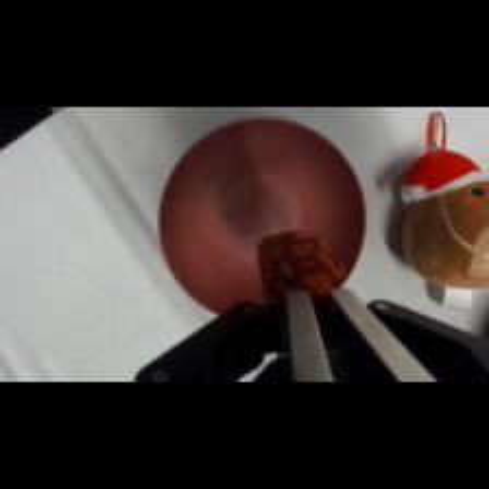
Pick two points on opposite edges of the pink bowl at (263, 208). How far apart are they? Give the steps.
Real size ≈ 17.1 cm
Edge pixels: (159, 240), (355, 178)
Size in pixels = √((355 − 159)² + (240 − 178)²) = 206 px
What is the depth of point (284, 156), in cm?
24.6
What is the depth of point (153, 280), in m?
0.295
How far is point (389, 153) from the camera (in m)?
0.266
